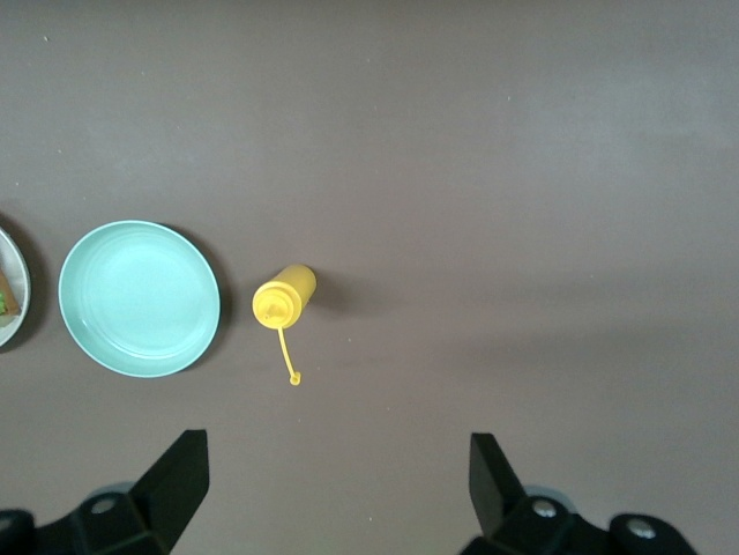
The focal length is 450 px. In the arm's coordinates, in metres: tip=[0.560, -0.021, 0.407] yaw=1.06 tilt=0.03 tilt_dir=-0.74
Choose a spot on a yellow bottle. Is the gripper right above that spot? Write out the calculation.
Yellow bottle: at (281, 300)
Going straight down, the gripper lands at: (362, 279)
Offset right in the picture ≈ -0.074 m
Offset up in the picture ≈ 0.002 m
Picture right, in the arm's axes = (cos(yaw), sin(yaw)) = (cos(1.06), sin(1.06)) = (0.489, 0.872)
Picture up, in the arm's axes = (-sin(yaw), cos(yaw)) = (-0.872, 0.489)
Move = offset right × picture right + offset up × picture up = -0.074 × (0.489, 0.872) + 0.002 × (-0.872, 0.489) = (-0.038, -0.064) m
Target = tip + move = (0.560, -0.021) + (-0.038, -0.064) = (0.522, -0.085) m
Distance to move = √((-0.038)² + (-0.064)²) = 0.074 m
Lined up (within 0.02 m)? 0.074 ≥ 0.02, so no
